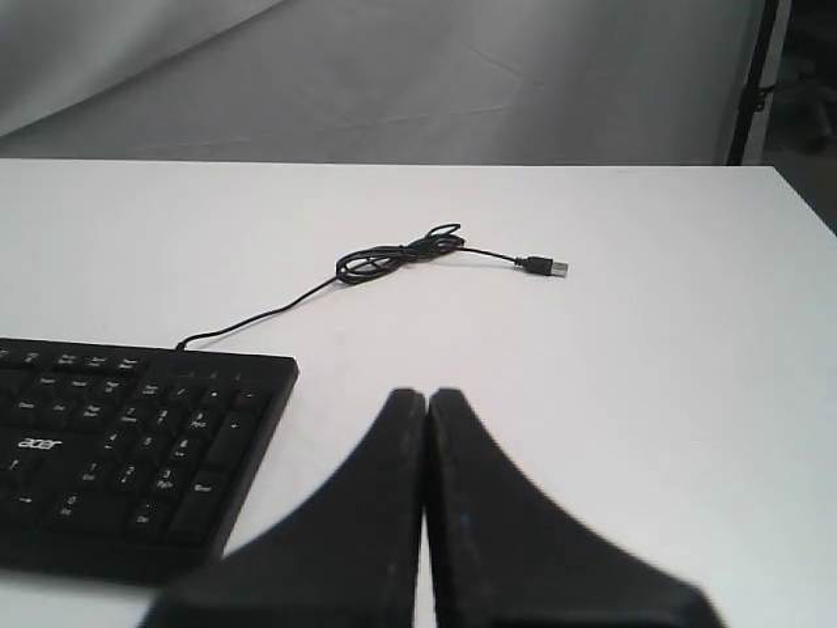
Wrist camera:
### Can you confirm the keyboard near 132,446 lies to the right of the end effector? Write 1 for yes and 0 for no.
0

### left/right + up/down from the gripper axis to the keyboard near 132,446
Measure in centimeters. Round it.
13 left, then 10 down

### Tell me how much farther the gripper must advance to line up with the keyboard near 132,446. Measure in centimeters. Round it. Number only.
16

